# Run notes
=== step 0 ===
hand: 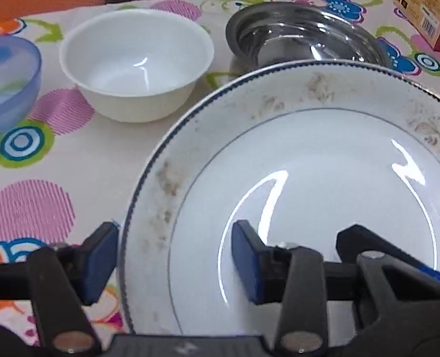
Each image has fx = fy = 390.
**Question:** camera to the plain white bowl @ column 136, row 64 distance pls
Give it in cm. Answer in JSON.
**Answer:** {"value_cm": 31.6}

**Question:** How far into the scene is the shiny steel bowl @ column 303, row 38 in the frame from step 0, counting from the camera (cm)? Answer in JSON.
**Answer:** {"value_cm": 33.6}

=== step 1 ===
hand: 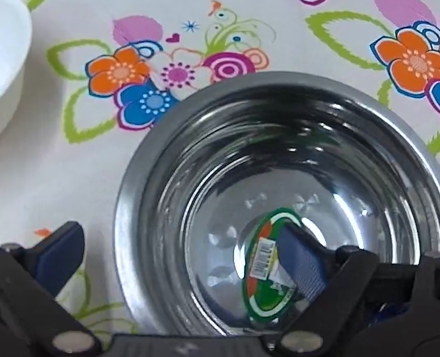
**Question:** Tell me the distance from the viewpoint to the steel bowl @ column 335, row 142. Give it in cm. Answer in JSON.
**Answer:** {"value_cm": 17.4}

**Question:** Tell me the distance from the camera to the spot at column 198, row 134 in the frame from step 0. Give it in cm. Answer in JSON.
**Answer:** {"value_cm": 16.6}

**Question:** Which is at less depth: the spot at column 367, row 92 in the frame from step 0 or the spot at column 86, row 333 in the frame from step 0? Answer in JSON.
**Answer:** {"value": "spot at column 86, row 333 in the frame from step 0"}

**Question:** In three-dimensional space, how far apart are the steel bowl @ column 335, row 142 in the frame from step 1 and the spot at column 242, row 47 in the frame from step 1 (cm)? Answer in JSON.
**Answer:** {"value_cm": 10.0}

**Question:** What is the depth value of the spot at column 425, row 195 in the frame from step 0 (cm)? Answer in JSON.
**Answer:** {"value_cm": 16.0}

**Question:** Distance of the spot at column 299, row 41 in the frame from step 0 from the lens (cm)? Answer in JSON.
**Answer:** {"value_cm": 33.5}

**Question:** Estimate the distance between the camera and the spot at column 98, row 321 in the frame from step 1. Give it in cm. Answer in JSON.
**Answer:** {"value_cm": 15.8}

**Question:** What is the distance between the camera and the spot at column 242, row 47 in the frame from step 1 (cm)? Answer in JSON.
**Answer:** {"value_cm": 23.7}

